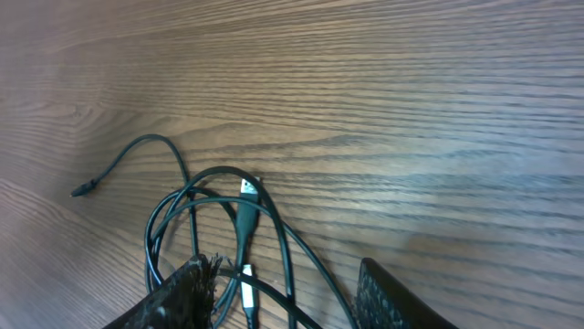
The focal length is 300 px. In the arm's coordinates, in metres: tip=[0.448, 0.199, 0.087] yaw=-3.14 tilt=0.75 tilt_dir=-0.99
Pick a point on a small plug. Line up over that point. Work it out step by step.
Small plug: at (86, 187)
Spot straight below the gripper: (361, 246)
Gap right in the picture ~ -0.301 m
Gap up in the picture ~ 0.046 m
Picture right, in the arm's axes = (cos(yaw), sin(yaw)) = (cos(-3.14), sin(-3.14)) = (-1.000, -0.002)
Picture up, in the arm's axes = (-sin(yaw), cos(yaw)) = (0.002, -1.000)
Move = gap right * picture right + gap up * picture up = -0.301 * (-1.000, -0.002) + 0.046 * (0.002, -1.000) = (0.301, -0.045) m
New position = tip + move = (0.448, 0.199) + (0.301, -0.045) = (0.749, 0.154) m
Length of the move = sqrt(0.301**2 + (-0.045)**2) = 0.304 m
Lined up already (within 0.02 m)? 0.304 >= 0.02, so no
